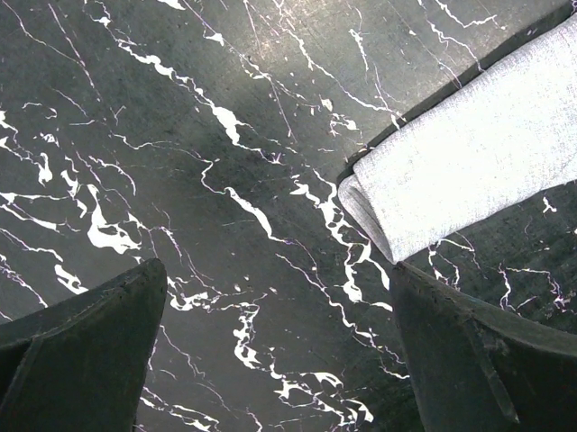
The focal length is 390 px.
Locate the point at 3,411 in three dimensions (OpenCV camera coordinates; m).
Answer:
(-0.046, 0.032, 0.062)

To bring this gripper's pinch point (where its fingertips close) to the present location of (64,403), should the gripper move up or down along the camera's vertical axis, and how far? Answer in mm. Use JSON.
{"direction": "down", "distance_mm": 20}

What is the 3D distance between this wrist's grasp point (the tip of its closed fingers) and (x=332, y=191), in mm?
146

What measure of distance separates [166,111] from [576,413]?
0.26 m

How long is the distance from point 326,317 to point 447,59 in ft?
0.69

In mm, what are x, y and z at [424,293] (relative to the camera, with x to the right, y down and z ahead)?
(39, 23, 113)

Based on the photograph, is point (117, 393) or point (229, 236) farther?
point (229, 236)

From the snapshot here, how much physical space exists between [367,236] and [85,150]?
0.21 m

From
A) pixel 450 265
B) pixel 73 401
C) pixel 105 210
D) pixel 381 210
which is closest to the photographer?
pixel 73 401

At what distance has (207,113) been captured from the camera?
0.868 ft

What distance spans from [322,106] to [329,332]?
0.18m

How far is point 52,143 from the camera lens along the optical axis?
0.27 metres

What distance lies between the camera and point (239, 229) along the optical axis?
11.54 inches

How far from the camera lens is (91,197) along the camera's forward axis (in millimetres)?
281

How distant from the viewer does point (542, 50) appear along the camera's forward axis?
0.23 metres

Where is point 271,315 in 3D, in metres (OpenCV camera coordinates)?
(-0.014, 0.082, 0.319)

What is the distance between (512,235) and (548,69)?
0.13 metres

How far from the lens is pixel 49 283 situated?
11.93 inches

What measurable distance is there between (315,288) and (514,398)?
24.3 centimetres

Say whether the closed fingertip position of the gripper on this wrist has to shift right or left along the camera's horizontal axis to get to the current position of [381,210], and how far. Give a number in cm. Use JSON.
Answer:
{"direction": "right", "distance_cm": 6.6}

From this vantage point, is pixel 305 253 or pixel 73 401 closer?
pixel 73 401

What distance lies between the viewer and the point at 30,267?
29.8cm

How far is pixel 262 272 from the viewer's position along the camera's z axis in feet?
1.00

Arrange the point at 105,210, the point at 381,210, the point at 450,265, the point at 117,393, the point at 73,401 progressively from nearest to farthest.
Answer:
1. the point at 73,401
2. the point at 117,393
3. the point at 381,210
4. the point at 105,210
5. the point at 450,265

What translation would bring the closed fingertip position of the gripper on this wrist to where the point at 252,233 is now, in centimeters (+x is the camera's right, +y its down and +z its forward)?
(-2.2, -0.6, 14.5)

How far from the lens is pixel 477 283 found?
1.030 ft
